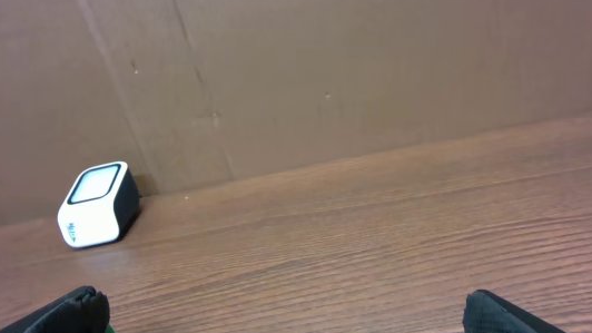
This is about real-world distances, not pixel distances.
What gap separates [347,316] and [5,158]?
0.697m

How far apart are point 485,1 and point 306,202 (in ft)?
1.299

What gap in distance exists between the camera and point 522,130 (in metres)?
0.588

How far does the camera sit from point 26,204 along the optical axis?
0.703 m

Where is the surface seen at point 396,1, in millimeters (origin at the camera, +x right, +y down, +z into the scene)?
(149, -243, 537)

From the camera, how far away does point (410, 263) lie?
36.8 cm

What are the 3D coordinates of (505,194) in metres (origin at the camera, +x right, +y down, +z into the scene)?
(0.256, 0.034, 0.439)

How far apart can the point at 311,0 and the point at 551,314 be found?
480 mm

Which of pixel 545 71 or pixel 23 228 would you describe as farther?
pixel 23 228

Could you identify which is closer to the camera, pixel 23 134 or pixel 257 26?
pixel 257 26

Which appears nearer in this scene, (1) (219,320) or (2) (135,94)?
(1) (219,320)

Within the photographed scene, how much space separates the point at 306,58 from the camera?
1.885ft

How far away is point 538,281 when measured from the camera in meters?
0.312

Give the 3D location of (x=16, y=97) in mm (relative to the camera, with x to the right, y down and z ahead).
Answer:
(-480, -118, 612)

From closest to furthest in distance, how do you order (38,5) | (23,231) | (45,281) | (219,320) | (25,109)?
(219,320) → (45,281) → (38,5) → (25,109) → (23,231)

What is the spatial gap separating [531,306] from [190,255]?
0.374 metres

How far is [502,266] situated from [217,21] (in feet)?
1.626

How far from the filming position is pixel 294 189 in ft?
1.889

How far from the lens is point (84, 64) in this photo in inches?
22.98

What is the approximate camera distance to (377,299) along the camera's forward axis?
334mm

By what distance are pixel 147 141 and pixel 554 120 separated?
0.690 meters

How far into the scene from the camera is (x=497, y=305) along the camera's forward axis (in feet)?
0.270

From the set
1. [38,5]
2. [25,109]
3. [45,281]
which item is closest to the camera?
[45,281]
